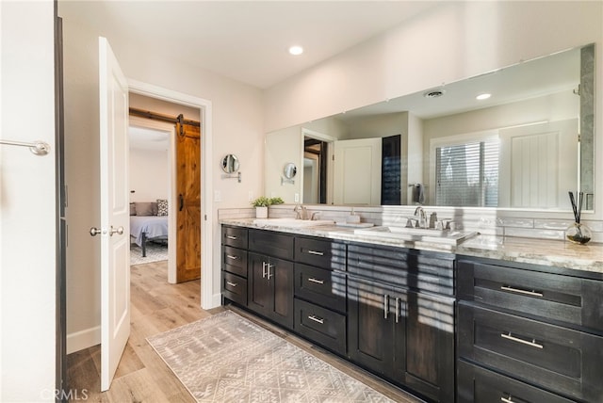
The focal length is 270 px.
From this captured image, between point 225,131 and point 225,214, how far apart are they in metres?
0.92

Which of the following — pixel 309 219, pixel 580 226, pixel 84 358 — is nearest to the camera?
pixel 580 226

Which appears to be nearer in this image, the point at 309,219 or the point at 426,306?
the point at 426,306

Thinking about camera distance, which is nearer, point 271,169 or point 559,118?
point 559,118

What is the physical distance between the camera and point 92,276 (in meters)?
2.13

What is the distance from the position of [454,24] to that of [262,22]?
1368mm

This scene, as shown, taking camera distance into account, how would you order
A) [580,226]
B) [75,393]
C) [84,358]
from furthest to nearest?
[84,358] > [75,393] > [580,226]

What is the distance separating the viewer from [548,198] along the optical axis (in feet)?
4.96

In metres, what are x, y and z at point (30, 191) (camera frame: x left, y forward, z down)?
(1.26, 1.24, -0.05)

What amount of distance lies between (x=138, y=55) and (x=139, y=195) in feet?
19.7

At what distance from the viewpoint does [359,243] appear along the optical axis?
5.56 ft

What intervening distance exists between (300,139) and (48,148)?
208 cm

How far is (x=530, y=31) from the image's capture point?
1.52m

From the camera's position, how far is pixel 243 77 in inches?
117

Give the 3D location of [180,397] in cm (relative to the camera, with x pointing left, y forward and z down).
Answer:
(69, 152, 113)

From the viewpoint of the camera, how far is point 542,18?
148cm

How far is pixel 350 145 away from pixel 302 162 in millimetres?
621

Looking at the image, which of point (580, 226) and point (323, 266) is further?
point (323, 266)

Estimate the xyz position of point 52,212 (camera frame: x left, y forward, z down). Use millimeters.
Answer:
(1216, 1294, 53)

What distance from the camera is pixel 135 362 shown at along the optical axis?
1.86m

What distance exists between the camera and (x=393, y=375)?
1541 mm

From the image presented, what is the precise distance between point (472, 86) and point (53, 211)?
253 centimetres

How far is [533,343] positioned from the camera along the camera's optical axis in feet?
3.64
